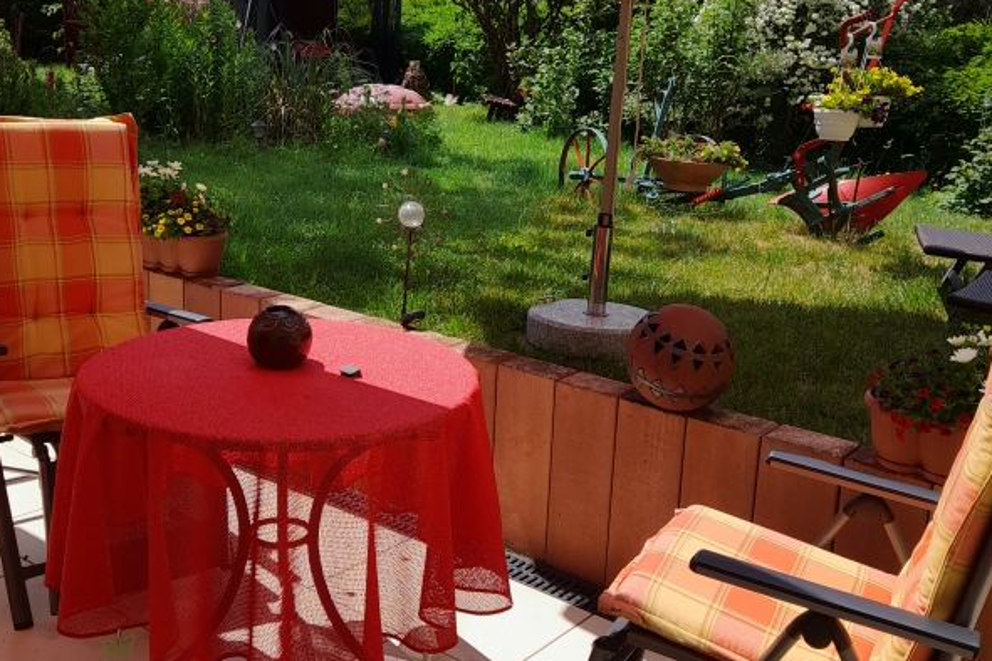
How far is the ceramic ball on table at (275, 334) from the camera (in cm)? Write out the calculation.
Edge pixels: (246, 337), (312, 337)
Real span ≈ 14.7 cm
Apparent span = 312 − 246 = 66 px
Focal length ≈ 1070 px
Distance = focal length × real span / apparent span = 1070 × 14.7 / 66 = 238.3 cm
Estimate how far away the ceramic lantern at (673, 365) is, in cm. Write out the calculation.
Edge pixels: (679, 303), (680, 413)
Real span ≈ 29.3 cm
Apparent span = √((680 − 679)² + (413 − 303)²) = 110 px
Distance = focal length × real span / apparent span = 1070 × 29.3 / 110 = 285.0 cm
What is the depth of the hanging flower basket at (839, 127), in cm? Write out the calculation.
Edge pixels: (814, 123), (858, 123)
Real span ≈ 26.9 cm
Apparent span = 858 − 814 = 44 px
Distance = focal length × real span / apparent span = 1070 × 26.9 / 44 = 654.2 cm
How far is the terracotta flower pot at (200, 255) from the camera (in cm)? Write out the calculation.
Edge pixels: (165, 241), (225, 241)
Real span ≈ 23.5 cm
Apparent span = 225 − 165 = 60 px
Distance = focal length × real span / apparent span = 1070 × 23.5 / 60 = 419.1 cm
